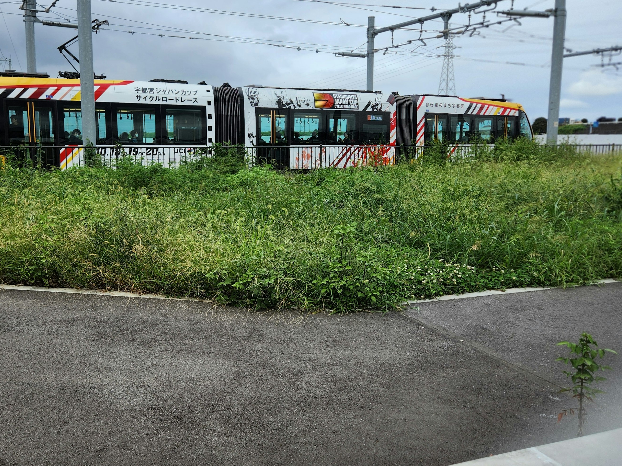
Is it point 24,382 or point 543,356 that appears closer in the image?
point 24,382

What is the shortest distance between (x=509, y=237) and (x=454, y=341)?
293 centimetres

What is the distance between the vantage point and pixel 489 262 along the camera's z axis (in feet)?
21.9

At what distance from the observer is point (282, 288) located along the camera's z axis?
17.2 ft

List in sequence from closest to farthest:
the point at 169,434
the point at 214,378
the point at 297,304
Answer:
the point at 169,434 → the point at 214,378 → the point at 297,304

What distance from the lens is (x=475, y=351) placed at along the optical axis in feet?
14.4

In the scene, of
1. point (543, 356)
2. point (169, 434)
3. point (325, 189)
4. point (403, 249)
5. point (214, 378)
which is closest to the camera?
point (169, 434)

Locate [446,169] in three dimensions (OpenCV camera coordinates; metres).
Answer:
(2.91, -1.38, 11.74)

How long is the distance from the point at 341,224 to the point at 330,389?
124 inches

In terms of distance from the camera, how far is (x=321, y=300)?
17.3 ft

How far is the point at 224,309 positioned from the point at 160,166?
5.93 meters

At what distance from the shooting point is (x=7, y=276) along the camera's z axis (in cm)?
595

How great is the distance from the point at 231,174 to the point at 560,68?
13.1m

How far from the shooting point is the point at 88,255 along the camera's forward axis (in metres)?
5.87

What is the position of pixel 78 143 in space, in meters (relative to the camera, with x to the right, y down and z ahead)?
(-7.28, -2.79, 15.85)

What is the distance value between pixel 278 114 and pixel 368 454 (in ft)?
56.8

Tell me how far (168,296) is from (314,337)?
179 cm

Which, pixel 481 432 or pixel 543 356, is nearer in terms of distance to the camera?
pixel 481 432

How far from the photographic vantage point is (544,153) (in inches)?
618

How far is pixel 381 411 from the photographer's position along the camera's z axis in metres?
3.36

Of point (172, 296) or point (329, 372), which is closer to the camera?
point (329, 372)

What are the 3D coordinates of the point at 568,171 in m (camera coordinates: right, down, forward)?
(5.37, -1.30, 11.65)

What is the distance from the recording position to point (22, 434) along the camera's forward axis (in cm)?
289
